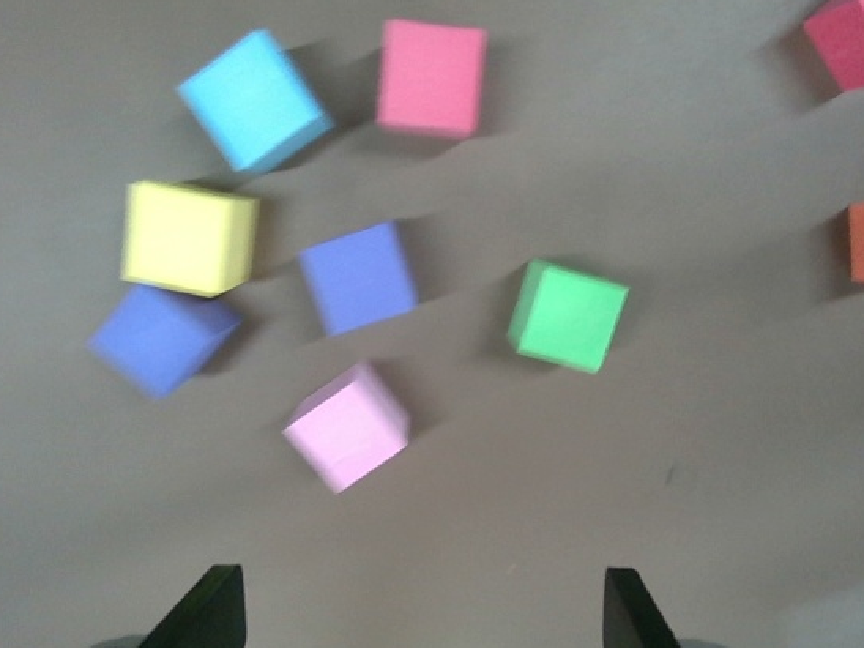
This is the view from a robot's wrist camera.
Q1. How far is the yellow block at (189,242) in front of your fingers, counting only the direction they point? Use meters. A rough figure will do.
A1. 0.24 meters.

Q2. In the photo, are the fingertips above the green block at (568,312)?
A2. No.

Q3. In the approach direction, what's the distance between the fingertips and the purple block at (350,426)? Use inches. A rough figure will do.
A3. 11 inches.

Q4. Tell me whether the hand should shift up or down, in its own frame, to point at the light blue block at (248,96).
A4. Up.

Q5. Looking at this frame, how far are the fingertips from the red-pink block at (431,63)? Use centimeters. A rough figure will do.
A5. 33 centimeters.

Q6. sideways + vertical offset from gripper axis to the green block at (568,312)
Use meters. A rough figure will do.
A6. 0.08 meters right; 0.08 meters up.

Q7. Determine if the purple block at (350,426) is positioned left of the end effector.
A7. Yes.

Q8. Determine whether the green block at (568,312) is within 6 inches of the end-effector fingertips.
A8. No.

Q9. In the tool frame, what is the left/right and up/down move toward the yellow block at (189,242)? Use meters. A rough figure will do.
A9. 0.17 meters left; 0.13 meters up.

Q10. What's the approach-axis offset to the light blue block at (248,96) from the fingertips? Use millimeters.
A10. 230 millimeters.

